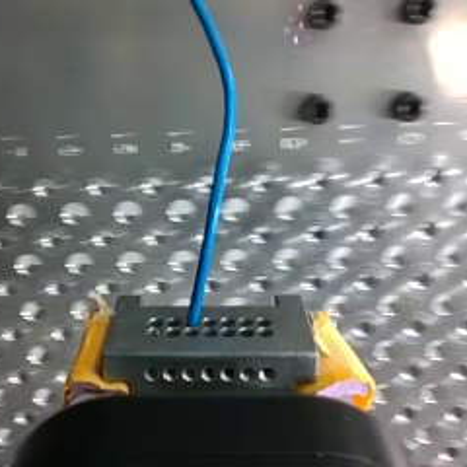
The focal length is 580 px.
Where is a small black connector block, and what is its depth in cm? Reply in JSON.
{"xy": [246, 355], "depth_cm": 11.2}
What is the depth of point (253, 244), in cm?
21.9
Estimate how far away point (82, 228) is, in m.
0.220
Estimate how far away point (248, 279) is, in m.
0.224
